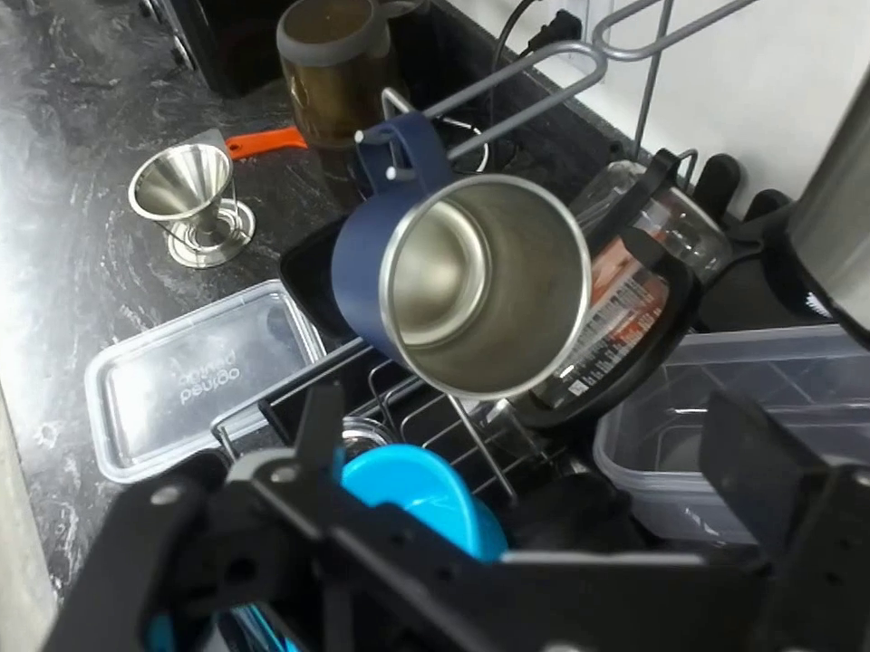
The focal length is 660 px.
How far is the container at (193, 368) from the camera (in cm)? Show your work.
Physical span: about 22.2 cm
Edges: (91, 428), (314, 330)
Span in the image = sqrt((314 - 91)^2 + (428 - 330)^2) = 244 px
Distance from the camera = focal length * physical span / span in the image = 660 * 22.2 / 244 = 60.0 cm
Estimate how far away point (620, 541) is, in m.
0.421
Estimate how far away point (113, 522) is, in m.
0.100
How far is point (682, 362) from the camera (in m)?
0.448
